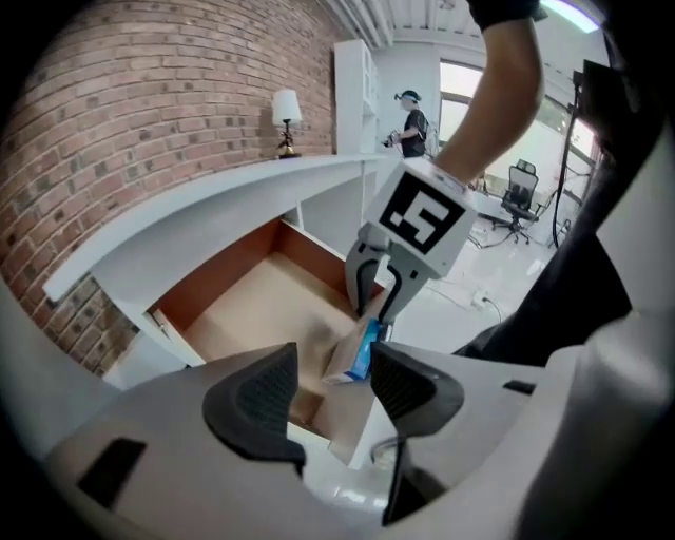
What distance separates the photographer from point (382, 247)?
0.173 meters

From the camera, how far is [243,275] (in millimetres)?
289

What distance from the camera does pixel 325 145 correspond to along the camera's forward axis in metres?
1.147

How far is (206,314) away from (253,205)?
201 mm

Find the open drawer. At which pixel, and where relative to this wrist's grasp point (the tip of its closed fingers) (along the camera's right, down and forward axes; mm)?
(253, 306), offset (-153, 11, 158)

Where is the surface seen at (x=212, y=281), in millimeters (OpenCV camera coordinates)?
(-200, 17, 225)

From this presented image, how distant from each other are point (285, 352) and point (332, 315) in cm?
23.9

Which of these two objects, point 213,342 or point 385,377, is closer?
point 385,377

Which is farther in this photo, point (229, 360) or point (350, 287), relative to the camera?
point (350, 287)

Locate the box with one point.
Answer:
[353,354]

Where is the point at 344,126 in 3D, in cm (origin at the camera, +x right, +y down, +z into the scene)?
(9.7, -130.8, 113.8)

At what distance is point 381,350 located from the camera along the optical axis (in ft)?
0.265

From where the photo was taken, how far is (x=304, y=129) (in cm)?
86.8

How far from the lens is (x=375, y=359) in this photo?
0.286 ft

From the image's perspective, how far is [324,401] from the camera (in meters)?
0.213

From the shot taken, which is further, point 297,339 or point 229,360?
point 297,339

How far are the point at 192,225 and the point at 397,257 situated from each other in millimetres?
227

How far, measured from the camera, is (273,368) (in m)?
0.067

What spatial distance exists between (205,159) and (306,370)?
78.9cm
